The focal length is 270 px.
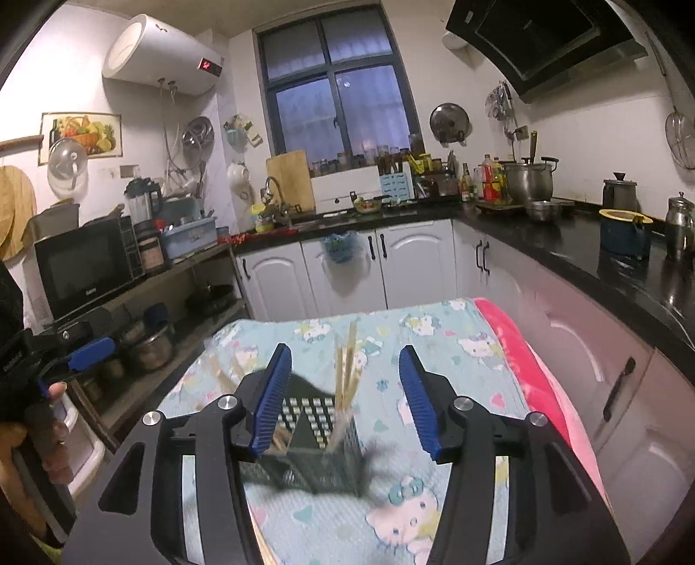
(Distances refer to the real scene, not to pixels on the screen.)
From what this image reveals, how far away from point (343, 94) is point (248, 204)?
114.0cm

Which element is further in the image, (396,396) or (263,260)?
(263,260)

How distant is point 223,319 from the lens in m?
1.319

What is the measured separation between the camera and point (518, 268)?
62.1cm

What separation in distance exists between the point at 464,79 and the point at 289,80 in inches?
54.29

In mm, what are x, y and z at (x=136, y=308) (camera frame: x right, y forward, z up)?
(-1097, 1079, -120)

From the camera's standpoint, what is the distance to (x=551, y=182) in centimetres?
75.6

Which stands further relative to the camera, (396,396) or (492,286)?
(492,286)

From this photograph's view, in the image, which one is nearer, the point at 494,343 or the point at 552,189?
the point at 494,343

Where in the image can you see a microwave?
(87, 265)

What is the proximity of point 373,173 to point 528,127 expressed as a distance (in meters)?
1.104

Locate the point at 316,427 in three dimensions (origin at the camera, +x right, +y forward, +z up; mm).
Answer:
(-36, 304, -179)

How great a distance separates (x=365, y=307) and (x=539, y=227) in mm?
1063

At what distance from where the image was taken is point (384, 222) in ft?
4.375

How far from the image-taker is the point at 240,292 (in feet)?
5.087

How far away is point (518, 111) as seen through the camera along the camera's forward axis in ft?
3.425

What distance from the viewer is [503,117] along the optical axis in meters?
1.222

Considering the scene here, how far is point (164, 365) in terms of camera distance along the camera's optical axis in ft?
2.906
